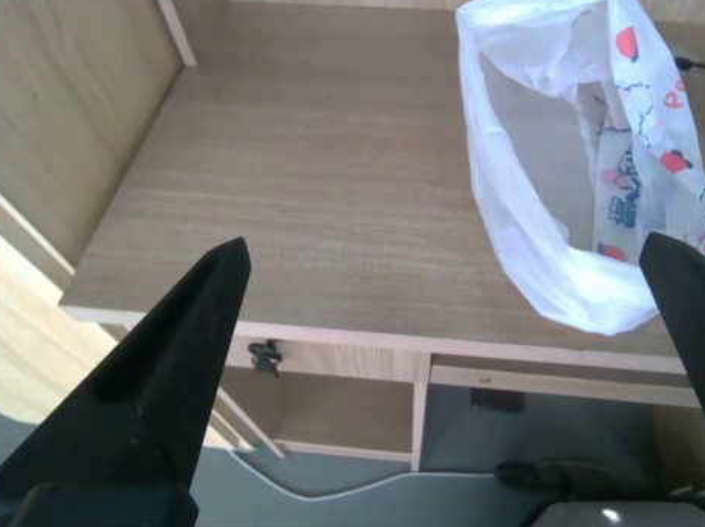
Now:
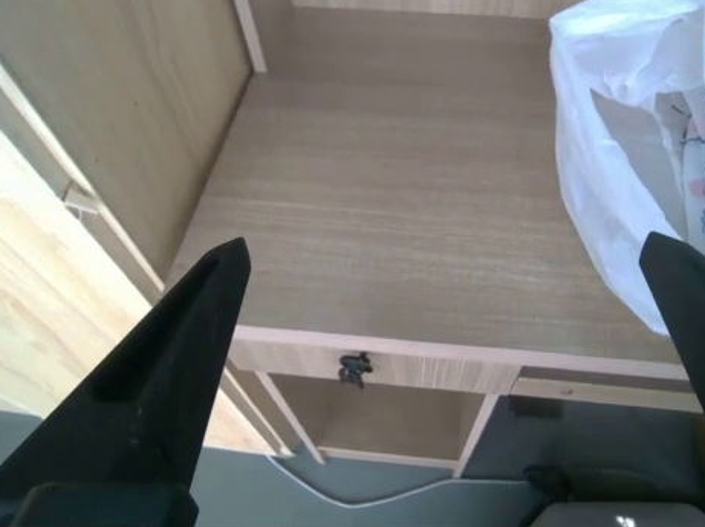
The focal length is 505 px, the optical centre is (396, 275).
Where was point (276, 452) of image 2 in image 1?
[234, 446]
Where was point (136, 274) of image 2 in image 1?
[45, 262]
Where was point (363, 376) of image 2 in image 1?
[279, 365]
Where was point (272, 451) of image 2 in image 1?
[230, 445]
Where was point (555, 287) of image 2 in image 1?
[457, 274]
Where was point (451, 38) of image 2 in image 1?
[384, 32]
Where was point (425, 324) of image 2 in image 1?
[324, 310]
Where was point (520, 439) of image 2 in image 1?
[480, 432]
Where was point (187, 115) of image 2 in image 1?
[101, 107]
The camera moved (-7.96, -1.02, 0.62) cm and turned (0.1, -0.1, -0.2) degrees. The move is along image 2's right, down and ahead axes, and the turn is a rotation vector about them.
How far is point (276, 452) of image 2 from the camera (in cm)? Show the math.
Same point in image 1: (234, 446)
Lens distortion: small
Corrected for the turn = (234, 446) rotated by (-0.1, 0.1, 0.2) degrees = (234, 446)
Shift in x = 234 - 276 = -42 px
Pixels from centre = 234 - 396 = -162 px
Depth = (focal length * move right - pixels from centre * move ahead) / shift = (505 * (-7.96) - (-162) * 0.62) / (-42) = (-4019.8 - (-100.44)) / (-42) = -3919.36 / (-42) = 93.3 cm
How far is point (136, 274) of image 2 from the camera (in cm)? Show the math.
Same point in image 1: (45, 262)
Lens distortion: small
Corrected for the turn = (45, 262) rotated by (-0.1, 0.1, 0.2) degrees = (46, 262)
Shift in x = 46 - 136 = -90 px
Pixels from centre = 46 - 396 = -350 px
Depth = (focal length * move right - pixels from centre * move ahead) / shift = (505 * (-7.96) - (-350) * 0.62) / (-90) = (-4019.8 - (-217)) / (-90) = -3802.8 / (-90) = 42.3 cm
